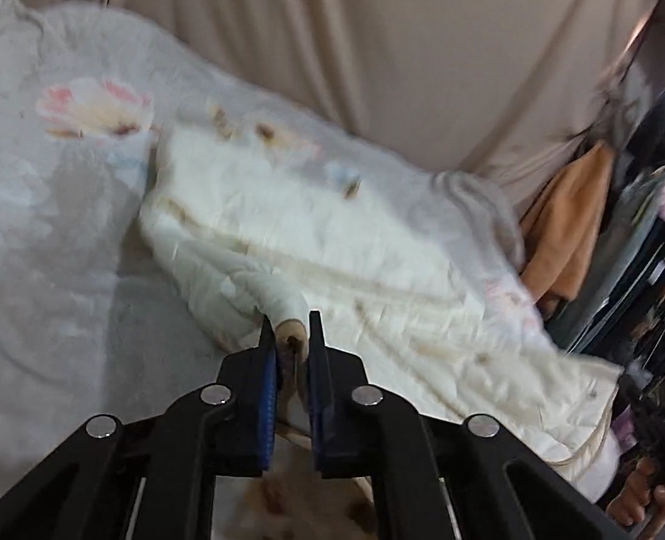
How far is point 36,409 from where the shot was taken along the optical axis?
17.0 centimetres

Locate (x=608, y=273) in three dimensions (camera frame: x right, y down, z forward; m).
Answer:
(0.876, 0.042, 0.958)

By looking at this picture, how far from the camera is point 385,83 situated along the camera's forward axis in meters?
0.77

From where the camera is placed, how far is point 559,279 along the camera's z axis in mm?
1007

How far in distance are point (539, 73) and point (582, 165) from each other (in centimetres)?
32.7

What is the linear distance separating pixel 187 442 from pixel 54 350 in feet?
0.71

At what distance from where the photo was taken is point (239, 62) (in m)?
0.68

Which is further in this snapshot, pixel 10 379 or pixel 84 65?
pixel 84 65

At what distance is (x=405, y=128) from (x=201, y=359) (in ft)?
2.60

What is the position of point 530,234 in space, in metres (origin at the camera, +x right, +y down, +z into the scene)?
(0.619, -0.093, 1.054)

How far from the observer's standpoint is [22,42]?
0.36 metres

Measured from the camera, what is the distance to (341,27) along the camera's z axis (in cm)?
64.1

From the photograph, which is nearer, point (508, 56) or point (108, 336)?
point (108, 336)

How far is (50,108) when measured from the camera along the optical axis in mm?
366

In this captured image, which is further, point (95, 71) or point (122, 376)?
point (95, 71)

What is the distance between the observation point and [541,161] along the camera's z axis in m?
0.99

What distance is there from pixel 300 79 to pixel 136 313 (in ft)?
2.12

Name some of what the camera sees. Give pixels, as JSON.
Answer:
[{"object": "cream coat", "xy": [323, 223]}]
